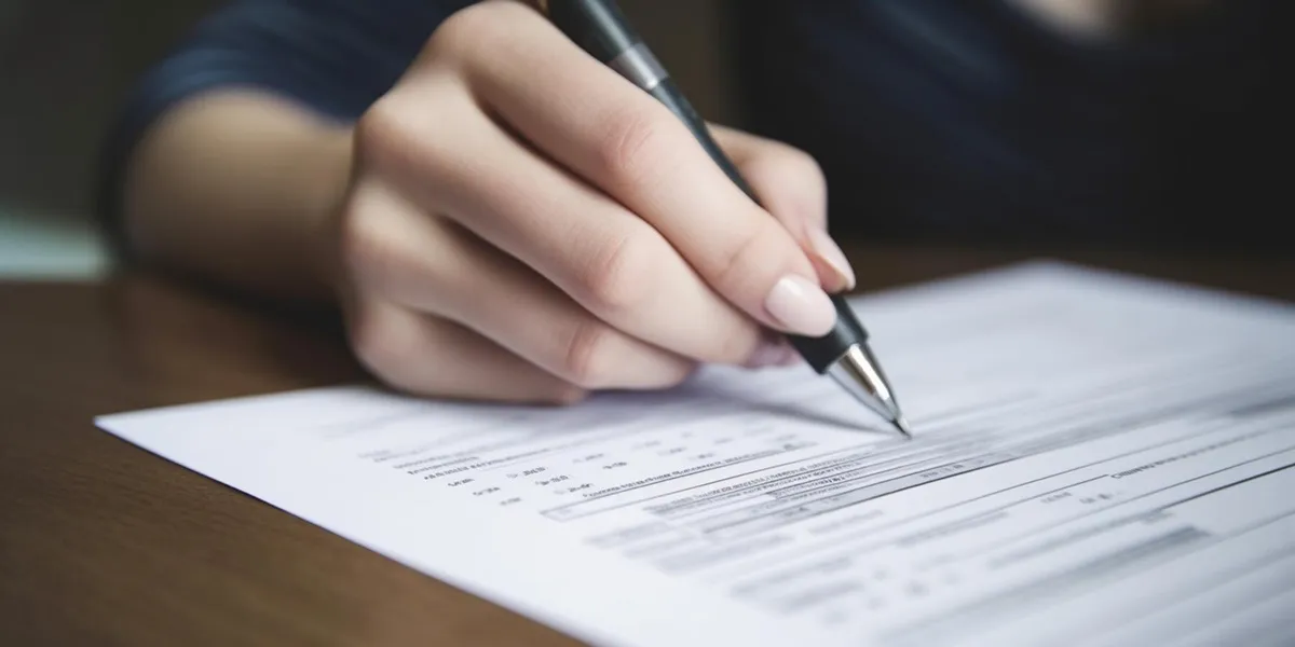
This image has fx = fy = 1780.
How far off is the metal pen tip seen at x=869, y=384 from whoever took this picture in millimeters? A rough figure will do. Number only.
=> 315
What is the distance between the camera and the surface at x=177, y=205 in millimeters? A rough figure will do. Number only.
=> 449
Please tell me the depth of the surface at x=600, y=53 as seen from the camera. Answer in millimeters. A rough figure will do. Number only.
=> 322
